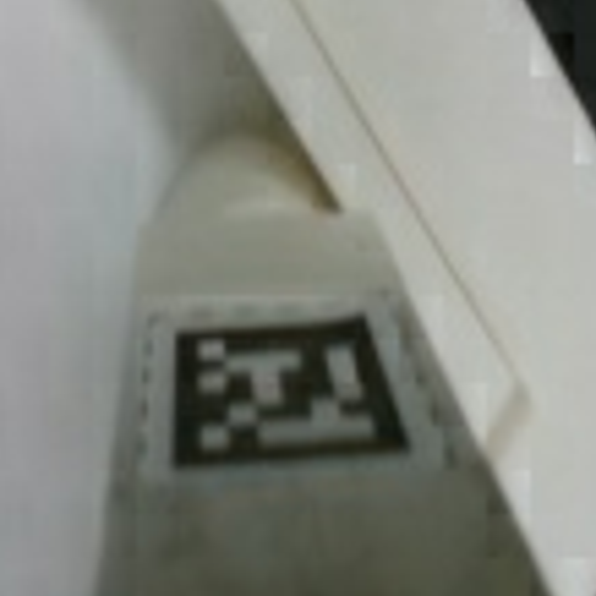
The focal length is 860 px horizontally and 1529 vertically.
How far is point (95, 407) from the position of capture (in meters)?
0.14

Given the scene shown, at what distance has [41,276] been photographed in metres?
0.14

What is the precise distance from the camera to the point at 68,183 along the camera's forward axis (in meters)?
0.14

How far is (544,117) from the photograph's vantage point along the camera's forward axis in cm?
11.6

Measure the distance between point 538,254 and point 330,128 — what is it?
0.100 ft

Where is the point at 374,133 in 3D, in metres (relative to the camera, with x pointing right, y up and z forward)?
(0.010, 0.012, 0.113)

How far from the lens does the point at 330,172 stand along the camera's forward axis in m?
0.11

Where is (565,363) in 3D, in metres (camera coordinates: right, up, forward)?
(0.037, -0.005, 0.123)

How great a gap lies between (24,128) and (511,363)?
76mm

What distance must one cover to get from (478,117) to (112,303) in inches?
2.40

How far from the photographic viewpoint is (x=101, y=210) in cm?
13.7

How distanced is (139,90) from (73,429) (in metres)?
0.03

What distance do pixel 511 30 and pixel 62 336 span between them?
0.244ft

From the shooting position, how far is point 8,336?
138 mm

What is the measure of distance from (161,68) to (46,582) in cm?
5.3

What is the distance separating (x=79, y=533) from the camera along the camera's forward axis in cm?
14.5

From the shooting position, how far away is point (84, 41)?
0.432ft

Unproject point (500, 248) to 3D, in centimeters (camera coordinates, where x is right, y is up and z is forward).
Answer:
(2.7, 0.4, 11.8)
